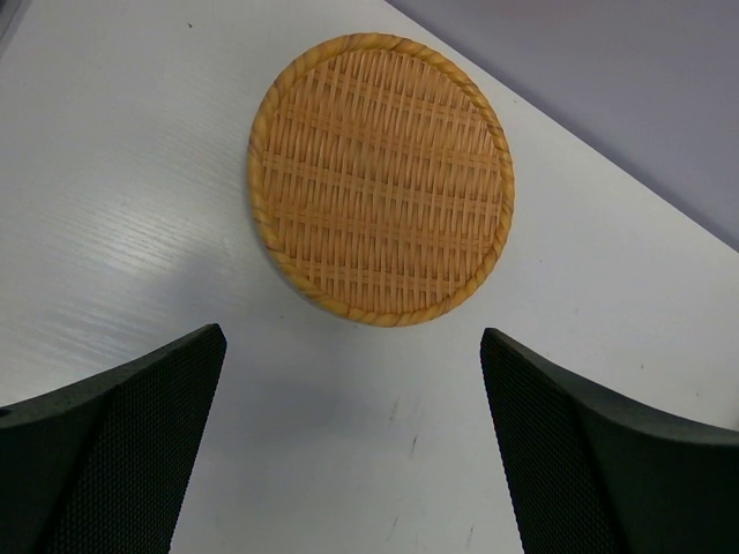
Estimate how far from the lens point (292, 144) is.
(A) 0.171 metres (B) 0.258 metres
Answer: B
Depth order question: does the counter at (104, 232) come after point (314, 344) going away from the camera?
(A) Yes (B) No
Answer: B
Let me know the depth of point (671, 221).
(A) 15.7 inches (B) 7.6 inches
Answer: A
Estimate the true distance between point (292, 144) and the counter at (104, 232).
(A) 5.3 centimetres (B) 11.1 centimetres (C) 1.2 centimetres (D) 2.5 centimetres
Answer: B
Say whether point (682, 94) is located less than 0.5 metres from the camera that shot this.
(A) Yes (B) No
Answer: A
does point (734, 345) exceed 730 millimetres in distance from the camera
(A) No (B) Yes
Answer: A
